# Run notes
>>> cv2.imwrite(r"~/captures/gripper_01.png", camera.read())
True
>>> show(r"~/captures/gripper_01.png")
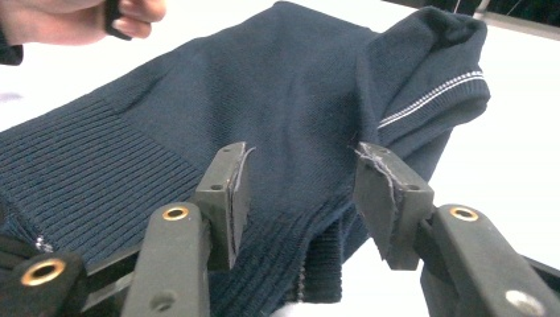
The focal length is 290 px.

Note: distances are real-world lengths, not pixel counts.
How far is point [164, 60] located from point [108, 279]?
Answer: 20.6 cm
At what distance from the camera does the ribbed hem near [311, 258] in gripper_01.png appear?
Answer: 14.0 cm
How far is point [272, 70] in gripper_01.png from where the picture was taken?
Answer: 25.5 cm
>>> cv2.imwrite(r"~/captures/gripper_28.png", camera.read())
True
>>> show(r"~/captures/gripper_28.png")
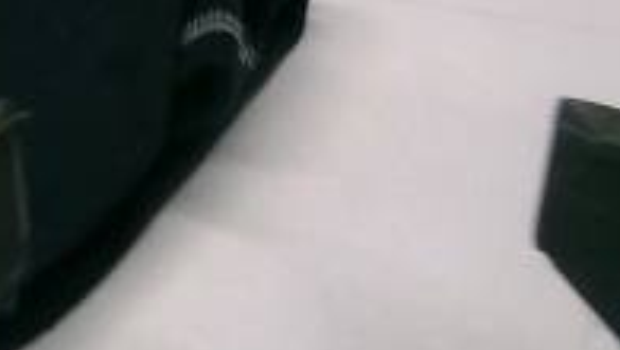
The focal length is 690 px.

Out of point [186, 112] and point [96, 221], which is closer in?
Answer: Point [96, 221]
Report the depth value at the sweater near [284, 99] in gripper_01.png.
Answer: 23.3 cm
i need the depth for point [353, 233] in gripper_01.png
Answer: 16.3 cm
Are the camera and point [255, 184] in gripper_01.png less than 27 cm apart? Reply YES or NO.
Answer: YES
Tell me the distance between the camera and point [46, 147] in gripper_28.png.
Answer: 20.7 cm
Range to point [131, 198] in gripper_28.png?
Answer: 20.2 cm
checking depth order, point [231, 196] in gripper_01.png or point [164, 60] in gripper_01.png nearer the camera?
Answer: Point [231, 196] in gripper_01.png
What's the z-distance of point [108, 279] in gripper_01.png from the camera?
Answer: 6.5 cm
